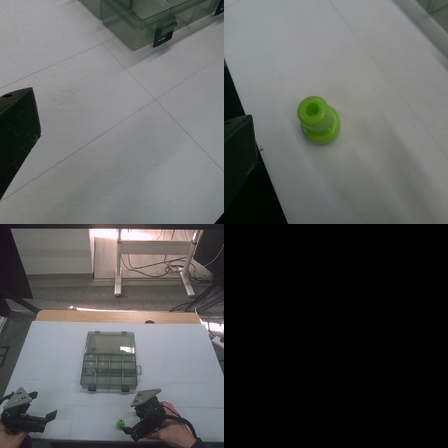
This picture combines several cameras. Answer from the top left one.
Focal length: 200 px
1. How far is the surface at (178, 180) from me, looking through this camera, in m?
0.161 metres
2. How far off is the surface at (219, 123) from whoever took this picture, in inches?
7.5 inches
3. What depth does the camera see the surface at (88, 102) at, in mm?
194 millimetres
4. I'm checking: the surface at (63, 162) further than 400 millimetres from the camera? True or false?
False
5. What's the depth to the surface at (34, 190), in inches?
6.0 inches
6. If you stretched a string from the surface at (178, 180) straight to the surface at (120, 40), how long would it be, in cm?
16.6 centimetres
